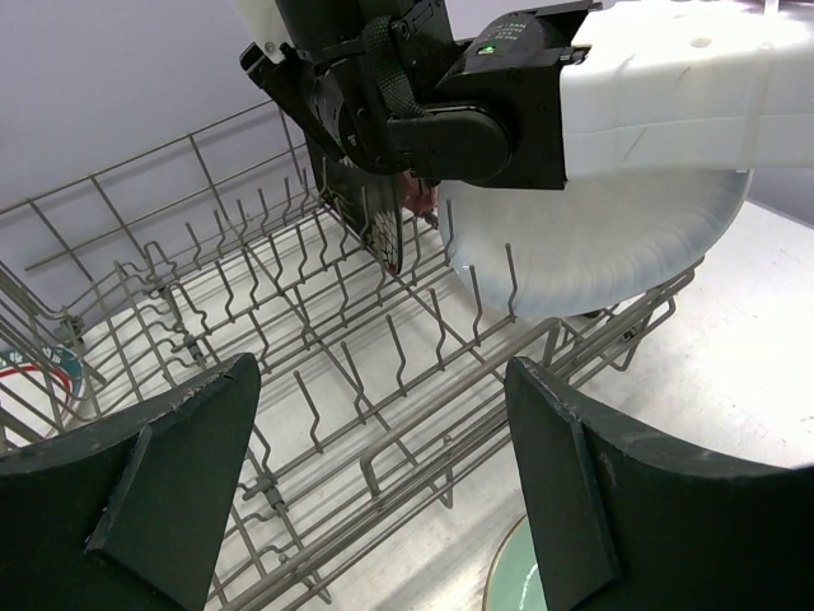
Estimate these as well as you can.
Measured from the fingertips, the mint round plate located at (513, 584) is 11.6 inches away.
The forward offset of the white plate located at (594, 242) from the gripper's fingertips along the tool axis is 8.3 inches.
Measured against the claw, the white plate located at (594, 242) lies right.
